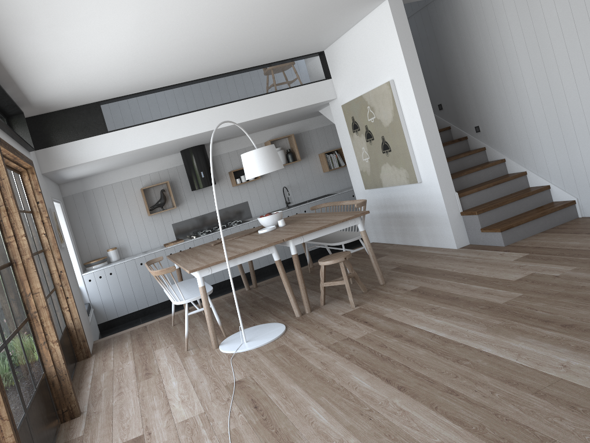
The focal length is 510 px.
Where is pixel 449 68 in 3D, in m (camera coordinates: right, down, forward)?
(2.03, -2.01, 6.76)

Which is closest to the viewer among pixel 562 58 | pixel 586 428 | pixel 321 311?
pixel 586 428

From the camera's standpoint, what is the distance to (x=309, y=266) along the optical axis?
264 inches

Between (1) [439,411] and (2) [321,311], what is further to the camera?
(2) [321,311]

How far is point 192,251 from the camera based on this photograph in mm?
6074

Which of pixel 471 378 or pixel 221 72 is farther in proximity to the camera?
pixel 221 72

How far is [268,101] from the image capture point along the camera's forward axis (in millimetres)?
6897

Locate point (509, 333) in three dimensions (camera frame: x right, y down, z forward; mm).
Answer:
(1331, 690, 3305)

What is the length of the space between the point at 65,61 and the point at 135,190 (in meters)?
3.91

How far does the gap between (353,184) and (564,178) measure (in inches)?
110

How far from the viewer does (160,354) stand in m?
4.94

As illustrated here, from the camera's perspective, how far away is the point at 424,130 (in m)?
5.66

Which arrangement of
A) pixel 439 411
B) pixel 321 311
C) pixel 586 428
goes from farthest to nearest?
pixel 321 311
pixel 439 411
pixel 586 428

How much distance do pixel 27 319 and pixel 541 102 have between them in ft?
17.8

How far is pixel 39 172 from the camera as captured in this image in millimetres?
5756

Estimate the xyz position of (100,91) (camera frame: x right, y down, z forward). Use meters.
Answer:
(-2.24, -1.50, 5.71)

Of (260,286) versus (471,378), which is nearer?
(471,378)

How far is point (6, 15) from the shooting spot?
3173 mm

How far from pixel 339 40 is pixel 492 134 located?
2296 mm

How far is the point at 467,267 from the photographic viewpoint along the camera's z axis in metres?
4.96

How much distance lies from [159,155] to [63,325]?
3335mm

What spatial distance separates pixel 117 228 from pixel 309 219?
370cm

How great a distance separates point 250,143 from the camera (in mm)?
8777
